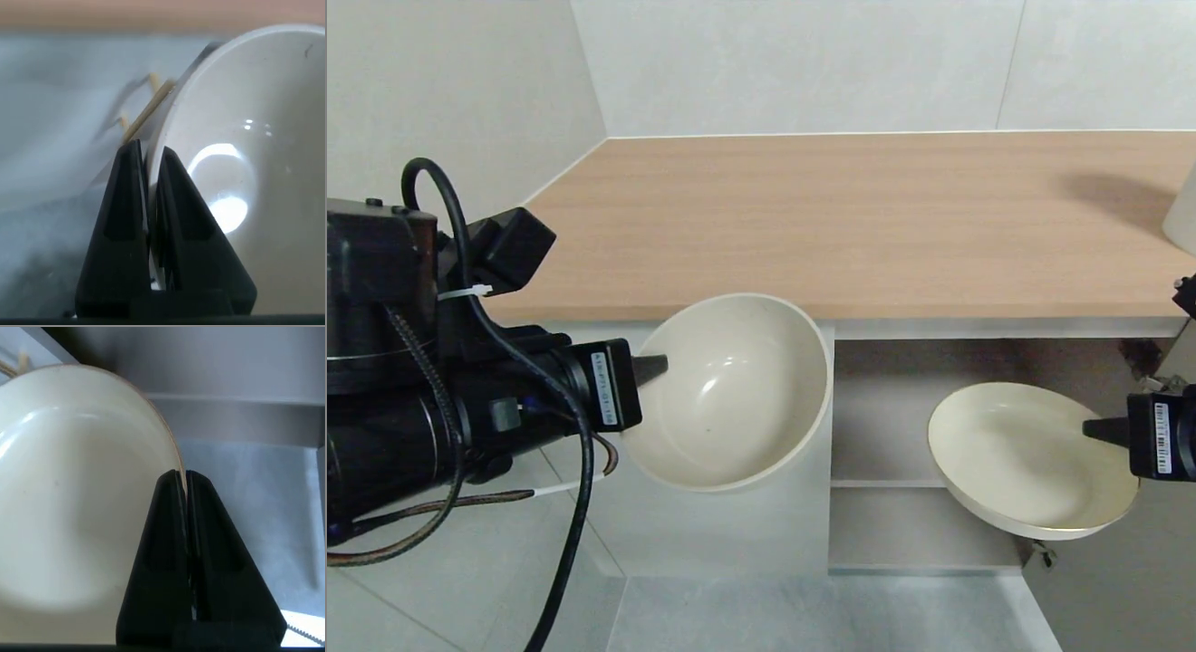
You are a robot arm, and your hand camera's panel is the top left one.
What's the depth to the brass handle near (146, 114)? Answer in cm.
Maybe 31.8 centimeters.
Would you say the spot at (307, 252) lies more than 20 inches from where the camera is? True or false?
false
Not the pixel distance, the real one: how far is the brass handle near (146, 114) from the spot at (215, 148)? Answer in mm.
158 millimeters or so.
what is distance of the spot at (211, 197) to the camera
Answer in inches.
Depth: 6.8 inches.
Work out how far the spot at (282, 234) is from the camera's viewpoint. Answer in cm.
The spot at (282, 234) sits about 17.6 centimeters away.
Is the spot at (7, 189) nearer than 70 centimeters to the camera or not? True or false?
true
